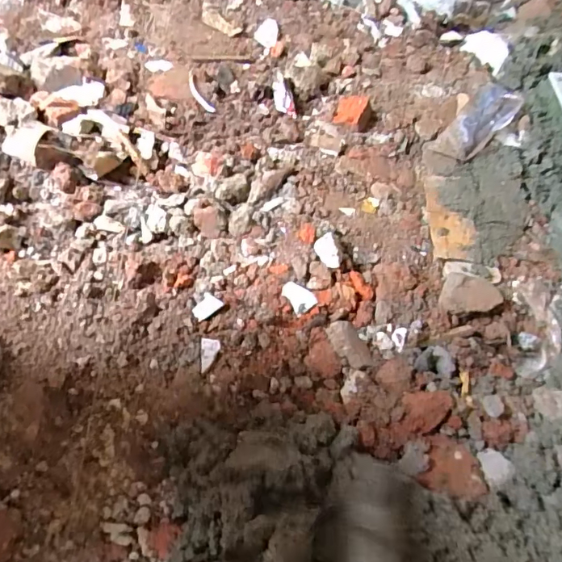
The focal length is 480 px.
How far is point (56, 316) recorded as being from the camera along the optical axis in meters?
0.56

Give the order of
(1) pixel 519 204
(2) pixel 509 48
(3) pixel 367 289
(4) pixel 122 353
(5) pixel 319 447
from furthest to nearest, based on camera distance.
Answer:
1. (2) pixel 509 48
2. (1) pixel 519 204
3. (3) pixel 367 289
4. (4) pixel 122 353
5. (5) pixel 319 447

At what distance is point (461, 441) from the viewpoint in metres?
0.50

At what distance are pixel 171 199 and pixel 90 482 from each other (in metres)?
0.36

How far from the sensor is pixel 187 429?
1.600 feet

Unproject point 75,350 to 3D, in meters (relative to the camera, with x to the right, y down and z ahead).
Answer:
(-0.225, 0.077, 0.530)

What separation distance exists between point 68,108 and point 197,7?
1.169 feet

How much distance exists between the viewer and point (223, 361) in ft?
1.74

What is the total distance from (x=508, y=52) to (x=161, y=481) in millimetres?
836

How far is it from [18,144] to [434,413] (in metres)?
0.63

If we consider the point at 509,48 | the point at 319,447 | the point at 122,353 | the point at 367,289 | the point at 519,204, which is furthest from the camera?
the point at 509,48

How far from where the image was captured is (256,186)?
0.65 m

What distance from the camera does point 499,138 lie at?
28.32 inches

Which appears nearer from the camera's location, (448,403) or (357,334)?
(448,403)

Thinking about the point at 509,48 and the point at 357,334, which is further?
the point at 509,48

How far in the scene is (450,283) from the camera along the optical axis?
58.5 cm

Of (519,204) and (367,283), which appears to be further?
(519,204)

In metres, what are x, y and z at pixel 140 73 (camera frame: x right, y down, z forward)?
(-0.229, -0.337, 0.784)

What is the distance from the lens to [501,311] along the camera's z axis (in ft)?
1.91

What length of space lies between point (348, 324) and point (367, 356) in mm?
44

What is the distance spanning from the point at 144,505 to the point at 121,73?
64.5cm

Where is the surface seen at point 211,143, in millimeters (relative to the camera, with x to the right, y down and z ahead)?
(-103, -203, 713)

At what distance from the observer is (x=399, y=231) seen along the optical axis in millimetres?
632
